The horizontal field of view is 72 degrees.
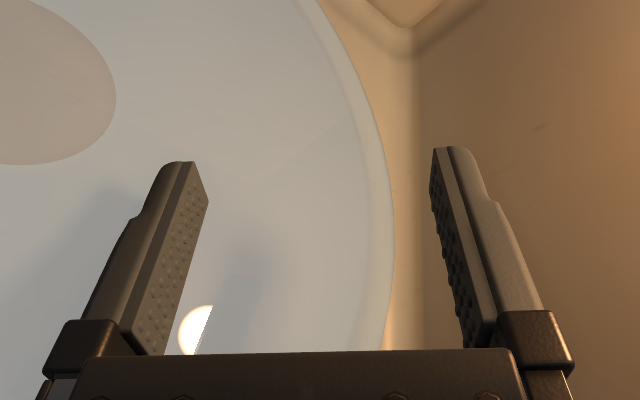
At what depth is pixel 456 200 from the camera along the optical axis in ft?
0.35

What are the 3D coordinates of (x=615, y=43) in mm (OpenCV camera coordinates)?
(113, -60, 167)

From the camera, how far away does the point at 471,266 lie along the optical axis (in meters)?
0.09

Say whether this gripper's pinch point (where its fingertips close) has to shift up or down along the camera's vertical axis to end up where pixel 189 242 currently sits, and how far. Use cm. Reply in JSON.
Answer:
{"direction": "down", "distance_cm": 1.9}

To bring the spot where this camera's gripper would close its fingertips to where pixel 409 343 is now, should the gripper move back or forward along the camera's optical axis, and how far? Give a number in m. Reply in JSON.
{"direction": "forward", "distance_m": 0.052}

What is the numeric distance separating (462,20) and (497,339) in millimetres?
224

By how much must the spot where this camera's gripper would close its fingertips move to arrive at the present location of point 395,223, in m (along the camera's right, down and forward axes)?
(0.039, 0.019, 0.085)

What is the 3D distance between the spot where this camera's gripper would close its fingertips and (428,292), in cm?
8.9

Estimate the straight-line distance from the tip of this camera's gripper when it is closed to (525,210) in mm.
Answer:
89

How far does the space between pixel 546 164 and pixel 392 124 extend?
99 mm

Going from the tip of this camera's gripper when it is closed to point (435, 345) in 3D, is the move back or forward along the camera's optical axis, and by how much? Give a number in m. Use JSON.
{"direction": "forward", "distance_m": 0.043}

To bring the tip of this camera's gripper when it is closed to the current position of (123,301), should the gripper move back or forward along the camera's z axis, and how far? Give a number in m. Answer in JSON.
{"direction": "back", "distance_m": 0.039}

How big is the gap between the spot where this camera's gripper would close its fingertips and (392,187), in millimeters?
104

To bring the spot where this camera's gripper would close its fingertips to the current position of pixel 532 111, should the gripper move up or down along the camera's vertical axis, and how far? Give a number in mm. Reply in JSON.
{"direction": "up", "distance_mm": 30}

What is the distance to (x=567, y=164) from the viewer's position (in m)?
0.16

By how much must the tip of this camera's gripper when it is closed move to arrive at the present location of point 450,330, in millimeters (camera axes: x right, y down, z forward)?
(53, 58, 41)

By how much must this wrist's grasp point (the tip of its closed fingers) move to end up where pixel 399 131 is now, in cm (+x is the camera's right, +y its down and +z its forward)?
(4.7, -3.2, 11.9)

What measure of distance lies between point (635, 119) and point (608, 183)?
0.95 inches

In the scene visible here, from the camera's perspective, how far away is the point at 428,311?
0.18 metres

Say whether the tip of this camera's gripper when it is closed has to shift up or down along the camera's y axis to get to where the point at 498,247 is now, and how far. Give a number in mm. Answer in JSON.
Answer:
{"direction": "down", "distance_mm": 17}
